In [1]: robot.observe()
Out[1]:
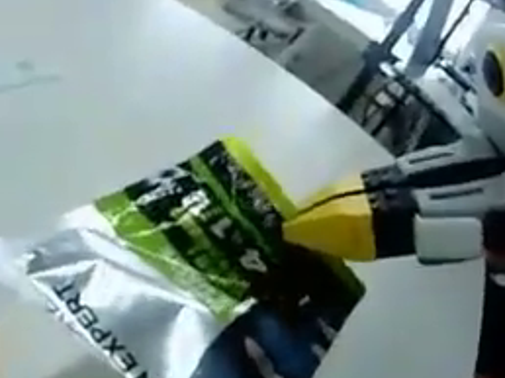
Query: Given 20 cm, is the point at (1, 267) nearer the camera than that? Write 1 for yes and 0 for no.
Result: 1
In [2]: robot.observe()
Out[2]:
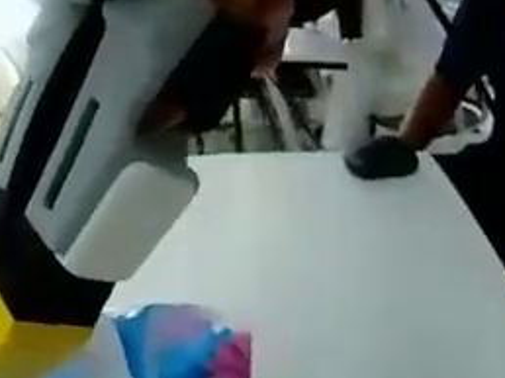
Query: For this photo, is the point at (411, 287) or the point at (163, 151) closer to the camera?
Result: The point at (163, 151), I think.
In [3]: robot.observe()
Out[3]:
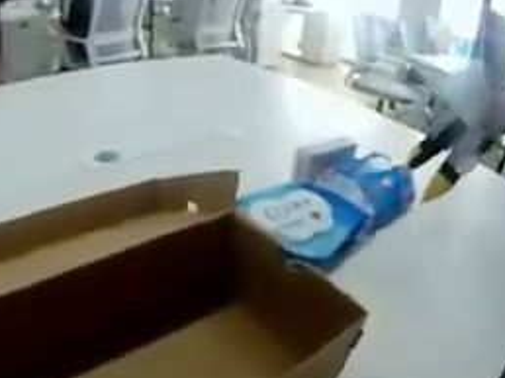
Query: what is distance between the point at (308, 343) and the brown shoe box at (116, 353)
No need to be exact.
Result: Around 16 cm.
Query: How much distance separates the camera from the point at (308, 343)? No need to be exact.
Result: Approximately 32 cm.
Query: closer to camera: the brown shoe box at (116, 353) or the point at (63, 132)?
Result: Pretty sure it's the brown shoe box at (116, 353).
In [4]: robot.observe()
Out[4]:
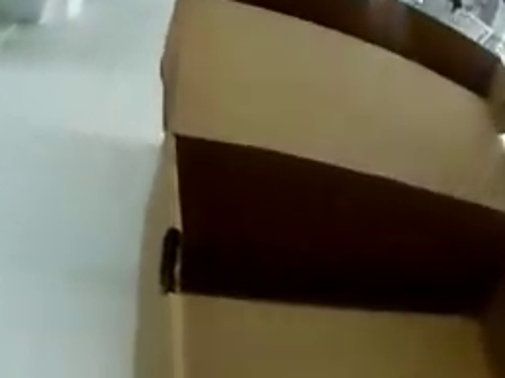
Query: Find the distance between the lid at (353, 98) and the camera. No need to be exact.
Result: Its depth is about 26 cm.
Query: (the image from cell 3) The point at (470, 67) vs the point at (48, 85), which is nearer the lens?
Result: The nearer one is the point at (470, 67).
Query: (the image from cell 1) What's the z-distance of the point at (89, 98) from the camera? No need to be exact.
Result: Depth: 41 cm.
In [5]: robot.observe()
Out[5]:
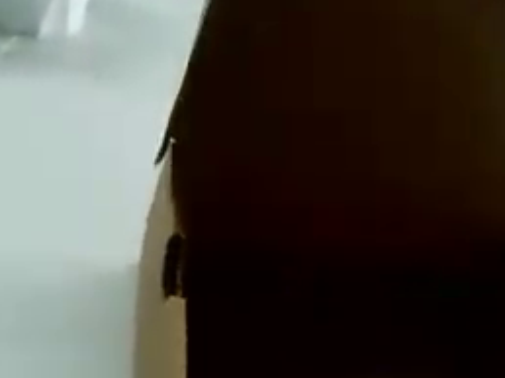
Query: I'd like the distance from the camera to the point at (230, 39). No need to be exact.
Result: Maybe 18 cm.
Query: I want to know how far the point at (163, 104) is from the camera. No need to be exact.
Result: Around 42 cm.
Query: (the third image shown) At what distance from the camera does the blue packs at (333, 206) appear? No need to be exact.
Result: Close to 51 cm.
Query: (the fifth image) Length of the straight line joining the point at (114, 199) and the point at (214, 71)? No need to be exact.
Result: Roughly 14 cm in a straight line.
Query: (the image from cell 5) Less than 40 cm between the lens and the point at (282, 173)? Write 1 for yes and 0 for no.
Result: 1
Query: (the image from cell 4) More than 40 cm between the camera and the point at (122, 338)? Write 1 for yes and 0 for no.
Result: 0
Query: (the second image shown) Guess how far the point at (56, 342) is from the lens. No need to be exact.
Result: Maybe 9 cm.
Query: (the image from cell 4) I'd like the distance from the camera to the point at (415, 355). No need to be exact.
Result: 24 cm from the camera.
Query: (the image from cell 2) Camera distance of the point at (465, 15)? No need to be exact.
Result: Depth: 73 cm.
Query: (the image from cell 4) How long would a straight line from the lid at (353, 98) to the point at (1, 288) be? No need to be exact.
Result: Around 24 cm, point to point.
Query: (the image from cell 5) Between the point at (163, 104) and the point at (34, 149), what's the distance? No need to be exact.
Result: About 16 cm apart.
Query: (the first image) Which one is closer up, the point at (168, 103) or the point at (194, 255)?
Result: The point at (194, 255) is closer to the camera.
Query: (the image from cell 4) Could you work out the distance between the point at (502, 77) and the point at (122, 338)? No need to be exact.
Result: Straight line: 38 cm.
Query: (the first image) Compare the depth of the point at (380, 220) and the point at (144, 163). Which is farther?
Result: That's the point at (144, 163).
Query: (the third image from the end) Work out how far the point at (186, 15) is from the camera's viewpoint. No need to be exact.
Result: About 315 cm from the camera.
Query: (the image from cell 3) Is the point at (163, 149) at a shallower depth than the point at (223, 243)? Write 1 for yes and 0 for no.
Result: 0
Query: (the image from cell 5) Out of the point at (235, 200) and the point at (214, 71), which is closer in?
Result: I'd say the point at (214, 71).
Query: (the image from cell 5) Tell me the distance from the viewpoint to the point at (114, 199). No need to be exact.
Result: Maybe 28 cm.
